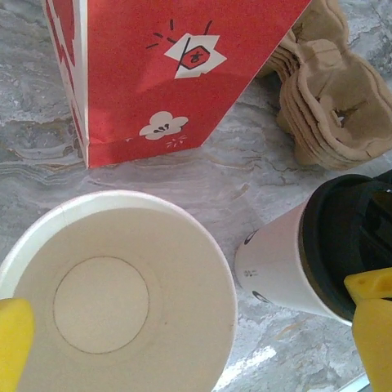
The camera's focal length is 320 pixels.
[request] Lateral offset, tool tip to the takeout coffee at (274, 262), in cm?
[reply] To be in line with the takeout coffee at (274, 262), the fingertips should slide 5.4 centimetres to the right.
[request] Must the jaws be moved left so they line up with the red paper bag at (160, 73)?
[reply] yep
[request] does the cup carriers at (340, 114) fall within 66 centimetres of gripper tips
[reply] yep
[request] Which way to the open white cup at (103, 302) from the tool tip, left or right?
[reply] To bring the tool in line with the open white cup at (103, 302), nudge it left.
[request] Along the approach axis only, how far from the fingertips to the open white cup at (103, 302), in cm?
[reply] Measured along the approach axis, the fingertips are short of the open white cup at (103, 302) by 9.0 centimetres.
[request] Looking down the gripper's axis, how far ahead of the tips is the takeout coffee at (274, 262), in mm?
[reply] Measured along the approach axis, the fingertips are short of the takeout coffee at (274, 262) by 103 millimetres.
